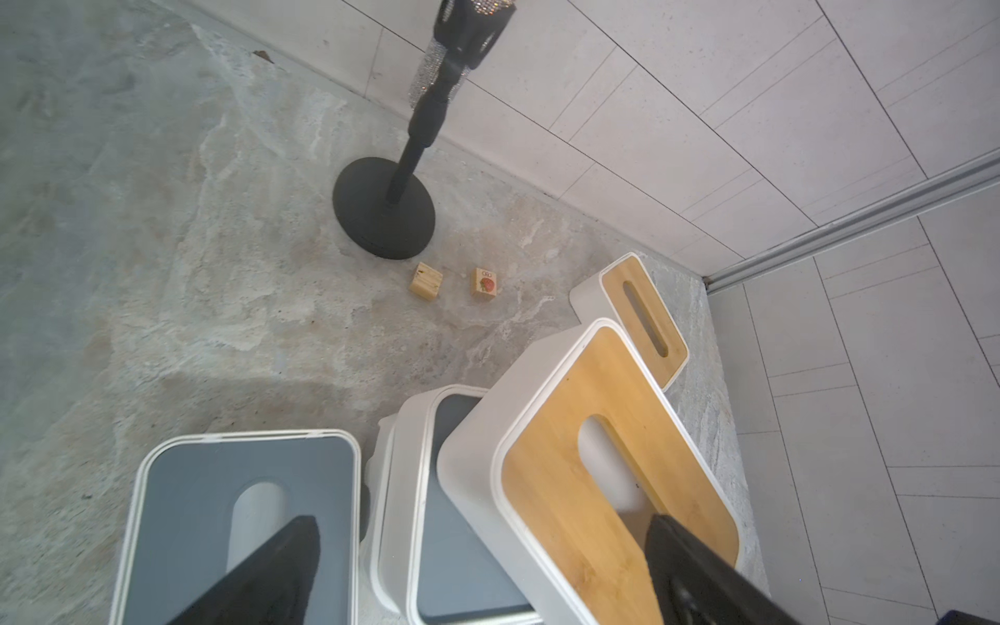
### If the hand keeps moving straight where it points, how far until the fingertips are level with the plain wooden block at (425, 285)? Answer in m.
0.294 m

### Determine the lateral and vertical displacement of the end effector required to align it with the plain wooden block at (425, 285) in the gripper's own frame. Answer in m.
Left 0.065 m; down 0.043 m

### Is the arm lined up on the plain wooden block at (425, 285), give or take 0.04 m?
No

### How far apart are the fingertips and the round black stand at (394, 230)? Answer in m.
0.334 m

